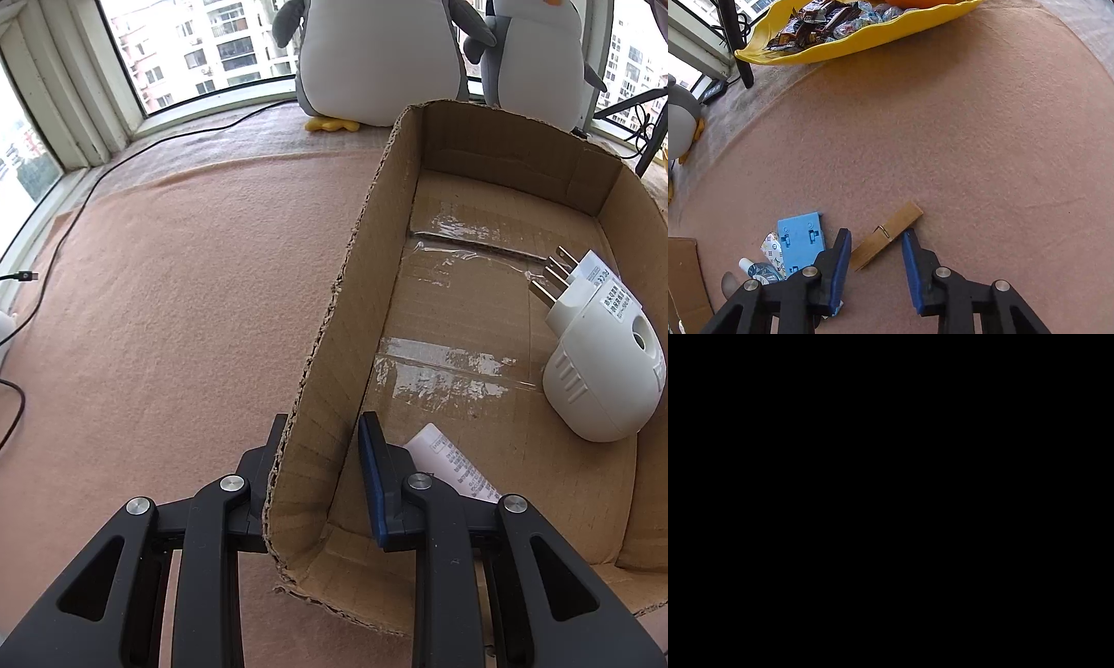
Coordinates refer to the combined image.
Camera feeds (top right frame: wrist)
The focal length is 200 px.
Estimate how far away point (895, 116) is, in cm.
14.2
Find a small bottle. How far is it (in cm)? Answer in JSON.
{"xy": [759, 270], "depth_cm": 13.6}
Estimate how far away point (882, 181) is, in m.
0.137
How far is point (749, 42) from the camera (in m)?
0.141
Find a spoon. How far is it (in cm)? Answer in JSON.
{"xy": [728, 283], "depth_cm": 16.2}
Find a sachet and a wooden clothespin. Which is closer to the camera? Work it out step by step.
Sachet: at (772, 246), depth ≈ 14.0 cm
Wooden clothespin: at (891, 233), depth ≈ 11.9 cm
Compare the depths: 11.9 < 14.0
Closer to the camera: wooden clothespin
